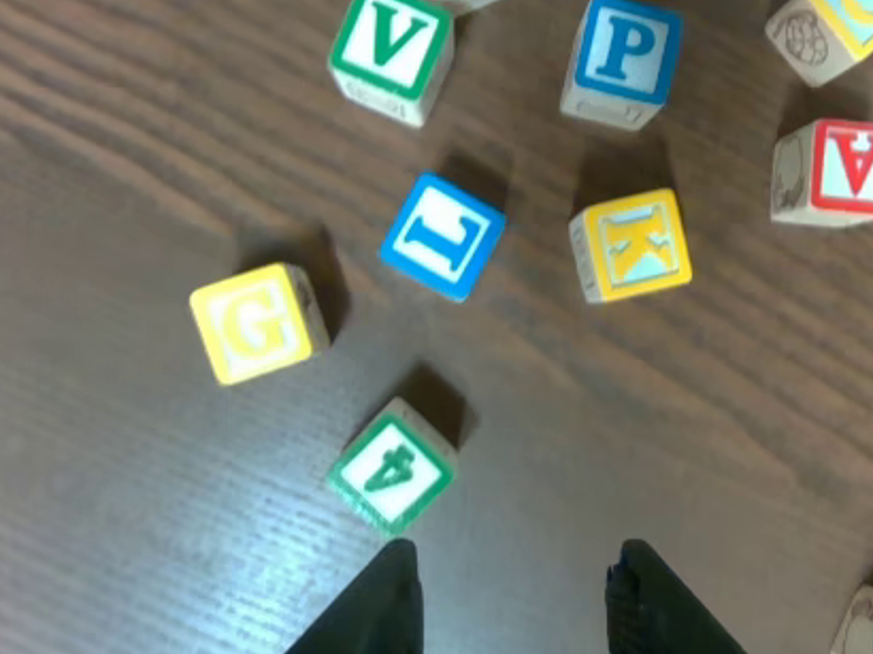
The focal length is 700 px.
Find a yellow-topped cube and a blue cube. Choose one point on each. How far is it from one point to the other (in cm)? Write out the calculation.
Yellow-topped cube: pixel (256, 312), depth ≈ 21.0 cm
Blue cube: pixel (446, 231), depth ≈ 21.3 cm
Difference in the image plane ≈ 6.2 cm
Depth difference = 21.3 − 21.0 = 0.3 cm
Total distance = √(difference in the image plane² + depth difference²) = √(6.2² + 0.3²) = 6.2 cm
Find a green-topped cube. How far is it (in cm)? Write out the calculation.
Location: (392, 471)
Opposite edges: (355, 509), (433, 430)
Apparent size = √((433 − 355)² + (509 − 430)²) = 111 px
Physical size ≈ 3.4 cm
Distance = focal length × physical size / apparent size = 700 × 3.4 / 111 = 21.4 cm
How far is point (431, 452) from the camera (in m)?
0.216
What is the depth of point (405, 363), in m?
0.243
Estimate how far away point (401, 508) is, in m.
0.215
